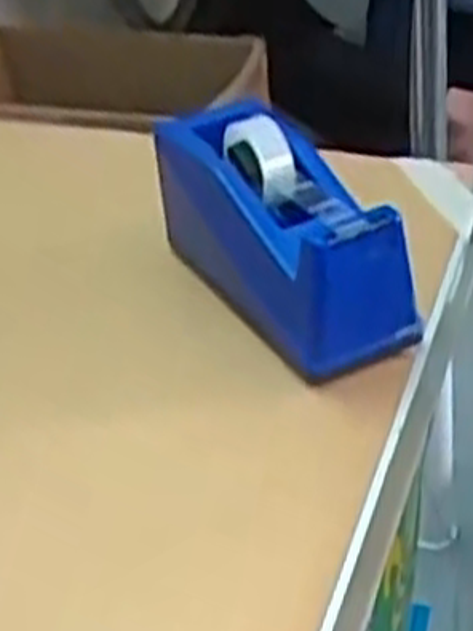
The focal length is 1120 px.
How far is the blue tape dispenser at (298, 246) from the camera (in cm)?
51.8
